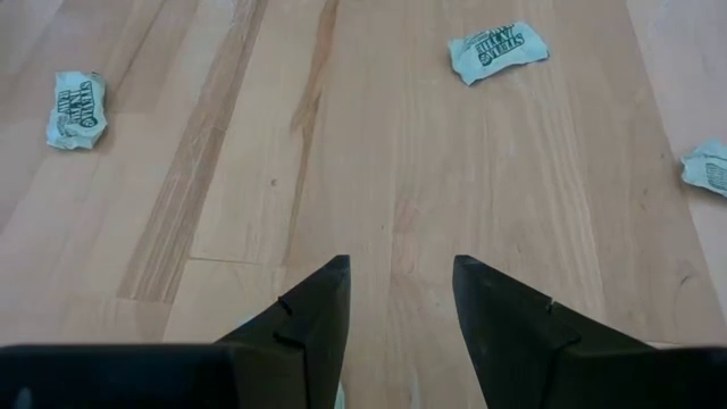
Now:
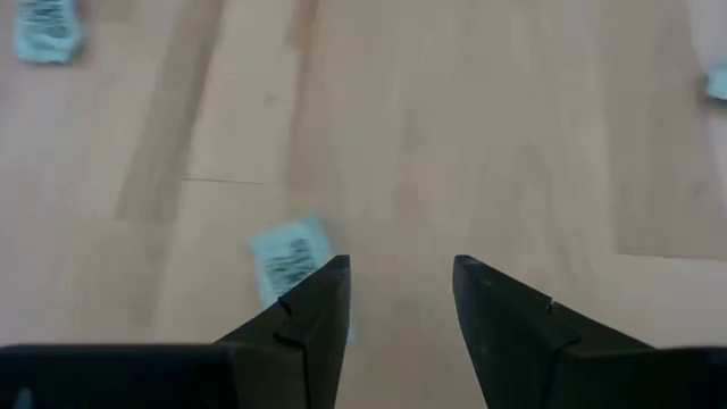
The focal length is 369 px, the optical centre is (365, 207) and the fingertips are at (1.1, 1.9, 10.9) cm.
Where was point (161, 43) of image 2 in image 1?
[176, 132]
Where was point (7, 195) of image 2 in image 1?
[11, 275]
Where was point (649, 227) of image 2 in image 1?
[640, 311]
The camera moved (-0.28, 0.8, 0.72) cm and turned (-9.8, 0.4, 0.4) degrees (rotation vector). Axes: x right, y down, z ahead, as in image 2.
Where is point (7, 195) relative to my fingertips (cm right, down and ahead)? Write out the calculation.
In image 1: (11, 275)
Lens distortion: small
Without the rotation = (11, 275) rotated by (9.8, -0.4, -0.4) degrees = (12, 214)
Parallax in y = 214 - 195 = 19 px
Pixels from centre = 214 - 207 = 7 px
Depth = (focal length × move down - pixels from centre × move ahead) / parallax = (369 × 0.8 - 7 × 0.72) / 19 = (295.2 - 5.04) / 19 = 290.16 / 19 = 15.3 cm
Right of the camera ≈ -15.0 cm
Down from the camera ≈ -0.5 cm
Offset = (right, down, depth) - fingertips = (-15.0, -0.5, 15.3) - (1.1, 1.9, 10.9) = (-16.1, -2.4, 4.4) cm
If I closed now, would that point be between the fingertips? no
